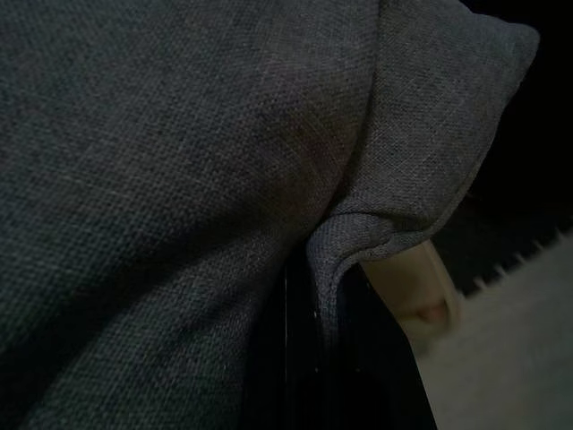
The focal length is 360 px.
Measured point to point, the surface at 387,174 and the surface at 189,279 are 5.3 cm apart.
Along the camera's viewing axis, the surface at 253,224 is 6.5 cm out.
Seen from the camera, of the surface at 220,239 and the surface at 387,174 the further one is the surface at 387,174.
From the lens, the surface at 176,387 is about 6.2 cm away.
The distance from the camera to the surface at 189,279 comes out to 6.1 cm.
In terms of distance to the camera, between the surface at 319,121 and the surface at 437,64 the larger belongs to the surface at 437,64.
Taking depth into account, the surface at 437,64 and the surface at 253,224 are 6.3 cm apart.
